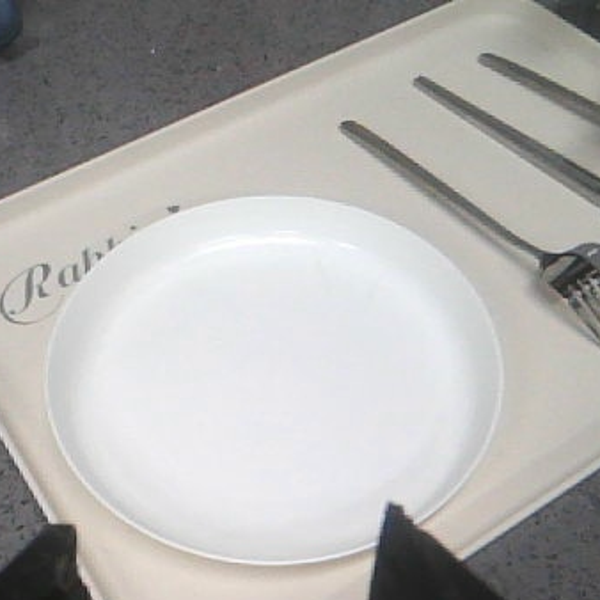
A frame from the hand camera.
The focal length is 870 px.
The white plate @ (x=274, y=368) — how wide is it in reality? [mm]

Around 182 millimeters

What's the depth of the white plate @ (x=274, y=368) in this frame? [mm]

Around 370 millimeters

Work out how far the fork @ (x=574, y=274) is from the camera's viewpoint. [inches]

Around 14.8 inches

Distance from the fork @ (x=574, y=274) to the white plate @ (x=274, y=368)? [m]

Around 0.136 meters

